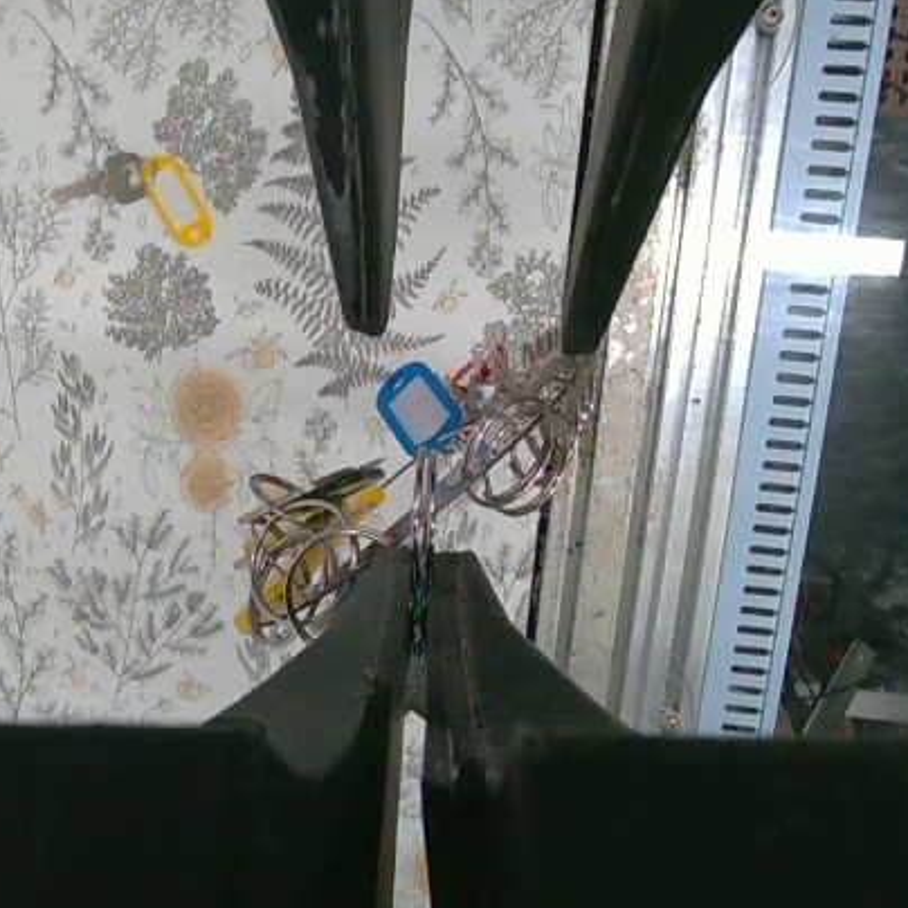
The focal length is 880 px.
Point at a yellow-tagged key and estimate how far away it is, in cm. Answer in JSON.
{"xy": [189, 232], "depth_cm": 44.9}
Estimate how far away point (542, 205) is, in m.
0.43
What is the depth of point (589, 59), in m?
0.42
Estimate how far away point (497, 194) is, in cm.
43.0
